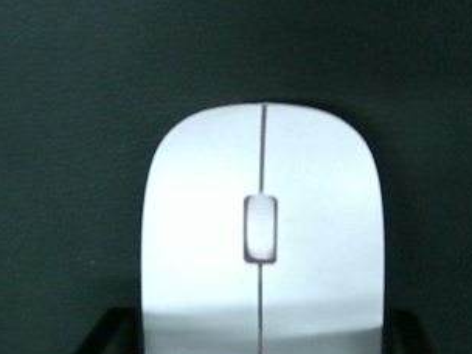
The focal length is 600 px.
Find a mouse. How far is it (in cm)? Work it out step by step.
Position in the image: (264, 196)
Edges: (142, 298), (382, 298)
Size in the image = 382 - 142 = 240 px
True size ~ 5.6 cm
Distance = focal length * true size / size in the image = 600 * 5.6 / 240 = 14.0 cm
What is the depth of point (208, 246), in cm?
13.7
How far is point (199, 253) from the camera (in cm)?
13.8
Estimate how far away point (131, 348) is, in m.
0.15
